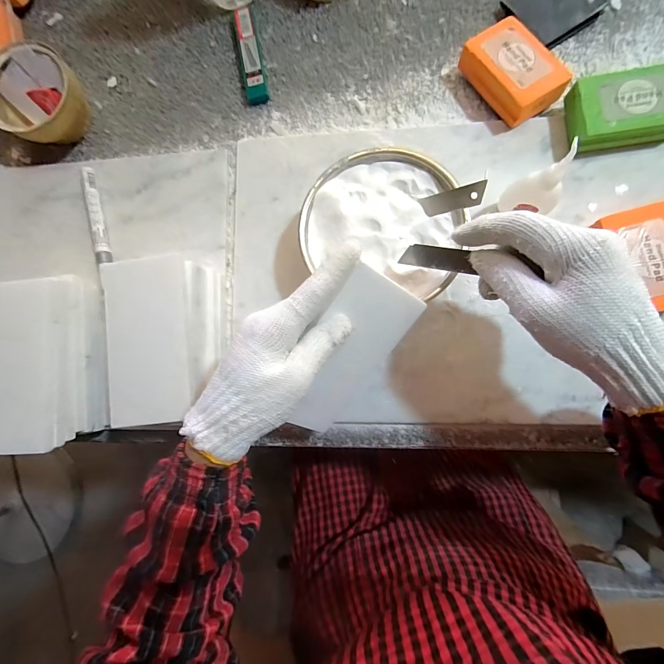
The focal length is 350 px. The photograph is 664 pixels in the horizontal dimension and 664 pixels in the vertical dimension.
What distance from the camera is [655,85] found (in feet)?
1.002

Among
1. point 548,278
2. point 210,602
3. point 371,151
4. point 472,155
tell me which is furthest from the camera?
point 472,155

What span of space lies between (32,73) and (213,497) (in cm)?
49.3

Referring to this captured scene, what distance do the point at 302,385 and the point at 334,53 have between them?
386 millimetres

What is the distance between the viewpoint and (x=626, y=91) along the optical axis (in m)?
0.308

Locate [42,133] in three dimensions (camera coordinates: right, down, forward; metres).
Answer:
(-0.315, -0.218, 0.388)

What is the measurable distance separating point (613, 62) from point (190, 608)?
2.014 feet

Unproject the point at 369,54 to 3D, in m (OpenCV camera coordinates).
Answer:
(0.043, -0.314, 0.386)

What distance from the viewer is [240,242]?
15.00 inches

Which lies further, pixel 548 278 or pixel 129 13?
pixel 129 13

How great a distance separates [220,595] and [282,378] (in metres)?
0.170

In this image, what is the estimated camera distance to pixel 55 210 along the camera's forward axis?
41.3 cm

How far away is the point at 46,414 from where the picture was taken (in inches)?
12.45

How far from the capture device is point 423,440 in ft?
1.149

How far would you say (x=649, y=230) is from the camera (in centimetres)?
29.6

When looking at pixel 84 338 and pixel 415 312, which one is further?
pixel 84 338

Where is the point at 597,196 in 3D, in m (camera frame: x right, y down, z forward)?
(0.261, -0.134, 0.333)

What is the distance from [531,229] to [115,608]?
353 millimetres

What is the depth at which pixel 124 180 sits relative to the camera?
401 mm

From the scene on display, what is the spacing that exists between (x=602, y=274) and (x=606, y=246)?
1.7 cm

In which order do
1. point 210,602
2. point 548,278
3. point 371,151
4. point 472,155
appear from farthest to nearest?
point 472,155
point 371,151
point 210,602
point 548,278

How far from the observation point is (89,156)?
425mm

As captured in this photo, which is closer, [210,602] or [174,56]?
[210,602]
